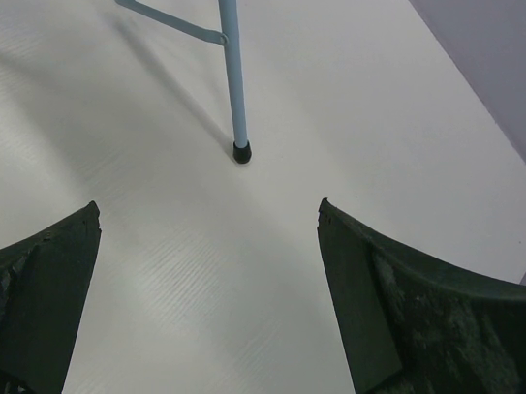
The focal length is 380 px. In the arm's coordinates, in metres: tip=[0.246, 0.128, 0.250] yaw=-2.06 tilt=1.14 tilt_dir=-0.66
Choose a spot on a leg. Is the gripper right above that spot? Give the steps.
Leg: pixel (228, 1)
Going straight down, the gripper lands at: (131, 240)
Gap right in the image ≈ 0.039 m
Gap up in the image ≈ 0.161 m
Image right, in the arm's axes = (cos(yaw), sin(yaw)) = (cos(-2.06), sin(-2.06)) = (-0.470, -0.883)
Image up, in the arm's axes = (-sin(yaw), cos(yaw)) = (0.883, -0.470)
Move = gap right × image right + gap up × image up = 0.039 × (-0.470, -0.883) + 0.161 × (0.883, -0.470) = (0.124, -0.110) m
New position = tip + move = (0.246, 0.128) + (0.124, -0.110) = (0.370, 0.018) m
Distance to move = √(0.124² + (-0.110)²) = 0.166 m
Lined up (within 0.02 m)? 0.166 ≥ 0.02, so no
